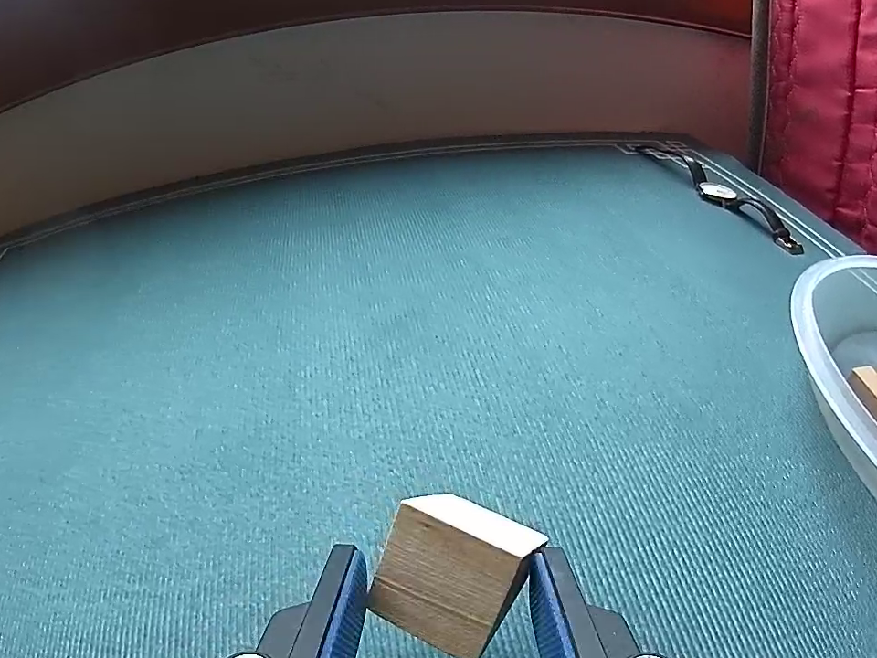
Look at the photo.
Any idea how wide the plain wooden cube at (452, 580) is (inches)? about 1.2 in
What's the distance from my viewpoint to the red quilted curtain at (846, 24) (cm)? about 26.9 cm
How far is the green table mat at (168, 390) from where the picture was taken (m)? about 0.229 m
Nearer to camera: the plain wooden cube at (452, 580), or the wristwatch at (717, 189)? the plain wooden cube
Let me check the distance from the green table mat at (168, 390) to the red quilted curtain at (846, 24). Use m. about 0.526 m
